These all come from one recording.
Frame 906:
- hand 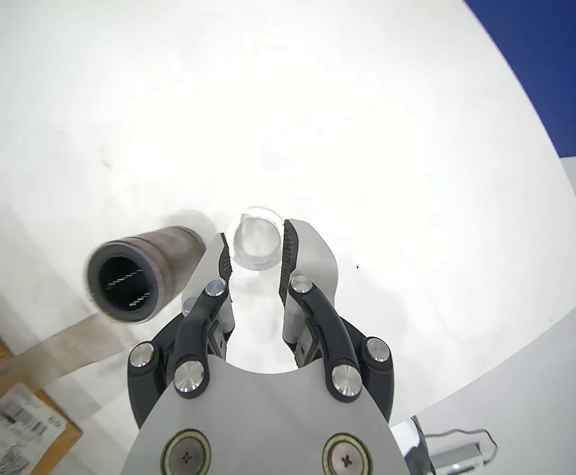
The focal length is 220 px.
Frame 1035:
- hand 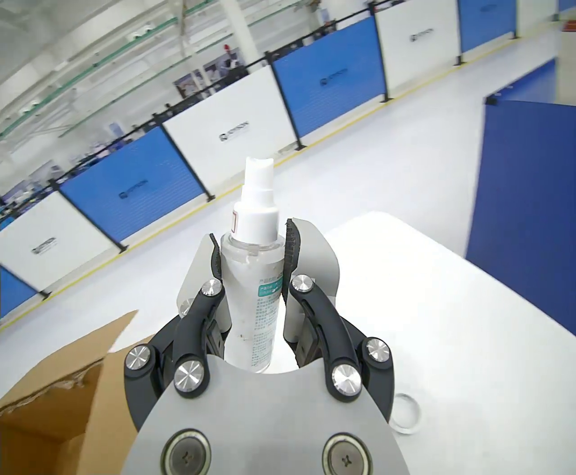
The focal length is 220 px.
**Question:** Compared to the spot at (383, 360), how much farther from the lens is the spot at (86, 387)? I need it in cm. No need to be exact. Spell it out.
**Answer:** twenty-three centimetres

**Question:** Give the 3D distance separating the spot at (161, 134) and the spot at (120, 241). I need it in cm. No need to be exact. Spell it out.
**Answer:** one hundred forty-eight centimetres

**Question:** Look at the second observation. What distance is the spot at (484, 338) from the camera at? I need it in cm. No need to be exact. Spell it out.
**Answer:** twenty-seven centimetres

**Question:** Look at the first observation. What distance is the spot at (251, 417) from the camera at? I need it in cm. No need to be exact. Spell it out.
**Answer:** six centimetres

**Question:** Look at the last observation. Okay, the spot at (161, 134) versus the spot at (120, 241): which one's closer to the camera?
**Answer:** the spot at (161, 134)

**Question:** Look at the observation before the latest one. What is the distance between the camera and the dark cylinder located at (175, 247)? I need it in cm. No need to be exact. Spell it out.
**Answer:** fifteen centimetres

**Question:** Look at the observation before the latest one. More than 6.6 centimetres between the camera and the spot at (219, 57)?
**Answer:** yes

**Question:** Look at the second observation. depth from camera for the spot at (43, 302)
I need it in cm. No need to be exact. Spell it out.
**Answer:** two hundred seventy-three centimetres

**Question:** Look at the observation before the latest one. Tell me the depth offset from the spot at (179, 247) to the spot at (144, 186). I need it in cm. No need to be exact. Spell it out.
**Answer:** three centimetres

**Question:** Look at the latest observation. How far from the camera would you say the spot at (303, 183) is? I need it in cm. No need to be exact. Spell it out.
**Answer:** two hundred nineteen centimetres

